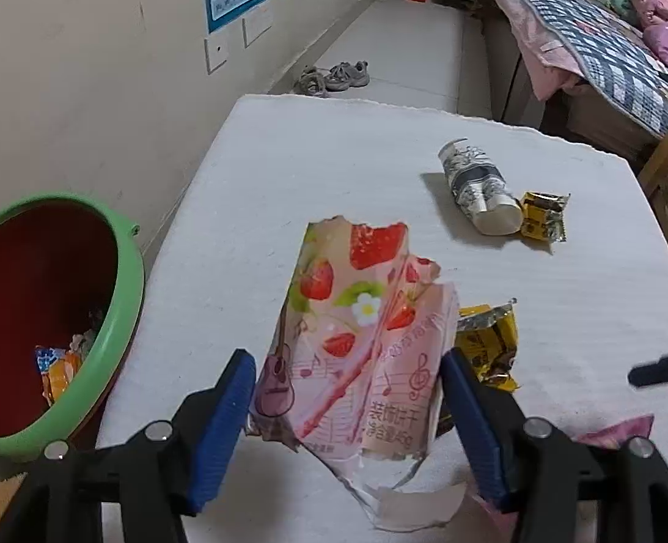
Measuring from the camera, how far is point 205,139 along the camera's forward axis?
834mm

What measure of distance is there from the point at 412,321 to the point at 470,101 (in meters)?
1.423

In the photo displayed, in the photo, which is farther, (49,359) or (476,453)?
(49,359)

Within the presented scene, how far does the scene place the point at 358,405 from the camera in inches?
3.85

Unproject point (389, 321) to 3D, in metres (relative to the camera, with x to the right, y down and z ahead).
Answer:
(0.016, 0.014, 0.107)

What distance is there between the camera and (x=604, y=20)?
939 mm

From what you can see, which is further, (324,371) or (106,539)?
(106,539)

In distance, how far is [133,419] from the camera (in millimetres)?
210

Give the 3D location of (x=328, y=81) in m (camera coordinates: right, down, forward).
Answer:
(-0.024, -0.655, 1.187)

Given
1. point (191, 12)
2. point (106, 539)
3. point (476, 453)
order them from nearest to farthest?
point (476, 453)
point (106, 539)
point (191, 12)

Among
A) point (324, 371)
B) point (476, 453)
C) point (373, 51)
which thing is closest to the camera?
point (476, 453)

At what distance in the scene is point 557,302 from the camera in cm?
27.5

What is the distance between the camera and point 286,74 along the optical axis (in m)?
1.144

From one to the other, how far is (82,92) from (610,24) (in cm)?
168.4

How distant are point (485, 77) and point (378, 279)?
1688 millimetres

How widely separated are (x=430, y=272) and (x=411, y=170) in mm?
260

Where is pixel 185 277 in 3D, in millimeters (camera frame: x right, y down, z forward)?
(-114, 5, 274)

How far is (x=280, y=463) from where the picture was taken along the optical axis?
205 mm

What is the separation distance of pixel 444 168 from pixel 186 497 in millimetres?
332

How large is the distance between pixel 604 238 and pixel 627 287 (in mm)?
61

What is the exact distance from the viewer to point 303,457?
20.8cm

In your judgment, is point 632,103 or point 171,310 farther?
point 632,103

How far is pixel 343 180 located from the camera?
1.110 feet
